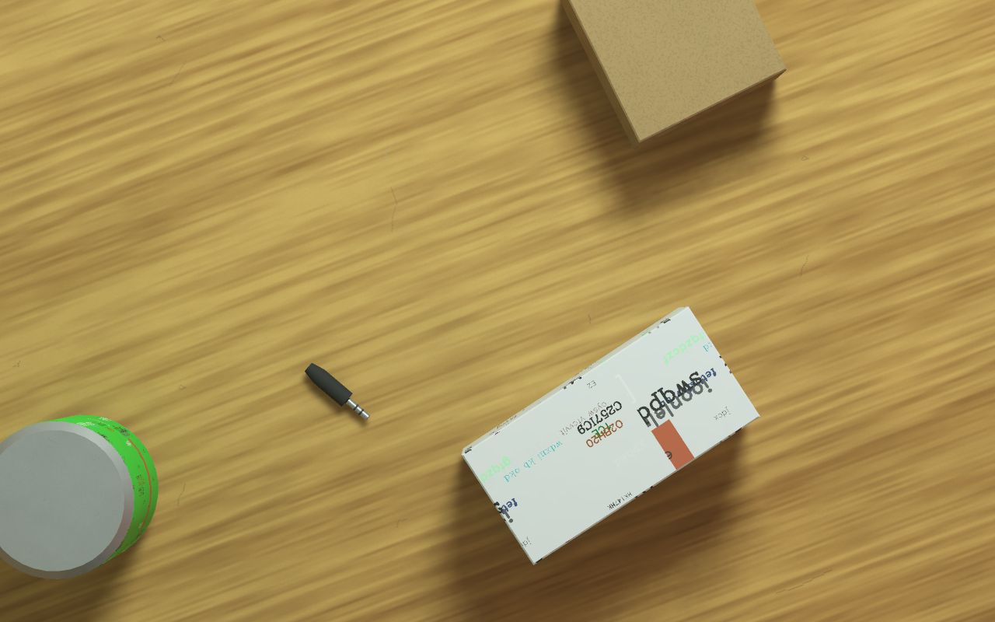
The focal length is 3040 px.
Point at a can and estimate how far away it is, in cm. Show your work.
Position in the image: (73, 495)
Edge pixels: (79, 415), (79, 574)
Apparent size = 574 − 415 = 159 px
Actual size ≈ 7.8 cm
Distance from the camera = focal length × actual size / apparent size = 3040 × 7.8 / 159 = 149.1 cm
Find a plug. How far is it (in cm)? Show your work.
Position in the image: (333, 389)
Edge pixels: (308, 367), (368, 417)
Apparent size = √((368 − 308)² + (417 − 367)²) = 78 px
Actual size ≈ 3.9 cm
Distance from the camera = focal length × actual size / apparent size = 3040 × 3.9 / 78 = 152.0 cm
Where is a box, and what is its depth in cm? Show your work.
Position in the image: (609, 434)
Edge pixels: (496, 508), (722, 360)
Apparent size = √((722 − 496)² + (508 − 360)²) = 270 px
Actual size ≈ 12.9 cm
Distance from the camera = focal length × actual size / apparent size = 3040 × 12.9 / 270 = 145.2 cm
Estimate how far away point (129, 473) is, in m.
1.422
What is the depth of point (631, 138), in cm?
150.8
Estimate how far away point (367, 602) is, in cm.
152.7
